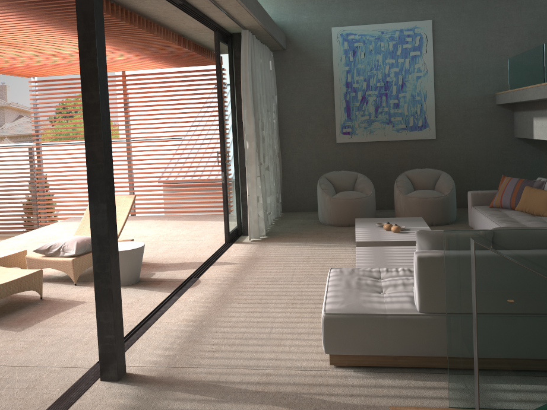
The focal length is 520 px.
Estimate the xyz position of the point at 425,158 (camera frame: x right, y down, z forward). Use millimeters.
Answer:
(2669, -824, 9170)

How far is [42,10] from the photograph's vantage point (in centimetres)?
479

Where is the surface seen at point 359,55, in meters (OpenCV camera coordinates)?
(1.52, -2.63, 9.03)

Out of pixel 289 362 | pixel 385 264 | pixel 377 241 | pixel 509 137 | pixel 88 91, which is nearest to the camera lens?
pixel 88 91

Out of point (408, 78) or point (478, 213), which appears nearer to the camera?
point (478, 213)

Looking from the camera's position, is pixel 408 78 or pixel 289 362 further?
pixel 408 78

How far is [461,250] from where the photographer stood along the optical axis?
285cm

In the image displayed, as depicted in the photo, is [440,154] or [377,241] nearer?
[377,241]

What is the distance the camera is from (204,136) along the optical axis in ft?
48.8

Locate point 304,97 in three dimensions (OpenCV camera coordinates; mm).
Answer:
(558, -1935, 9324)

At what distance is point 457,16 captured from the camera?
872cm

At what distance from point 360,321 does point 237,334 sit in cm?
114

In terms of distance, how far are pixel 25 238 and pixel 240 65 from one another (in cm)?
446

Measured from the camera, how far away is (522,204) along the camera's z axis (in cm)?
634

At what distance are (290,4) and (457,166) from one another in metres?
4.12

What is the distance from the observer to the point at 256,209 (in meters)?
7.39

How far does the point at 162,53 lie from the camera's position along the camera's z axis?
7.73m

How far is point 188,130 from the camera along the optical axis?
9803 mm

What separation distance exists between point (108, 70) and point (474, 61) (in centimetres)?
658

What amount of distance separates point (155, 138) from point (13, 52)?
11937mm

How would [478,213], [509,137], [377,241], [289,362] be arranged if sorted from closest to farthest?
[289,362] < [377,241] < [478,213] < [509,137]

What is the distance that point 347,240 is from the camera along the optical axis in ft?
23.4

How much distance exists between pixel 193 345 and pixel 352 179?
519cm
